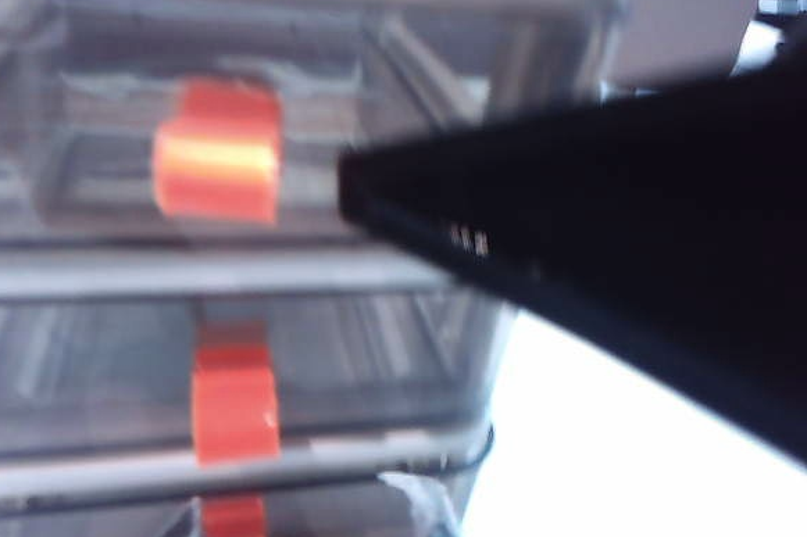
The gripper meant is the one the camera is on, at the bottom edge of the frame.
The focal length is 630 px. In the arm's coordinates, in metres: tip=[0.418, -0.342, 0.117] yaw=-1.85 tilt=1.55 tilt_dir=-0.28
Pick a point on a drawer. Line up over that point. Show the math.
Drawer: pixel (85, 358)
Where the gripper would land: below the image
Error right in the image ~ -0.049 m
Error up in the image ~ 0.037 m
Image right, in the arm's axes = (cos(yaw), sin(yaw)) = (cos(-1.85), sin(-1.85)) = (-0.276, -0.961)
Image up, in the arm's axes = (-sin(yaw), cos(yaw)) = (0.961, -0.276)
Move = error right * image right + error up * image up = -0.049 * (-0.276, -0.961) + 0.037 * (0.961, -0.276) = (0.049, 0.037) m
Target = tip + move = (0.418, -0.342) + (0.049, 0.037) = (0.467, -0.305) m
Length of the move = sqrt(0.049**2 + 0.037**2) = 0.061 m
Lined up already (within 0.02 m)? 0.061 >= 0.02, so no
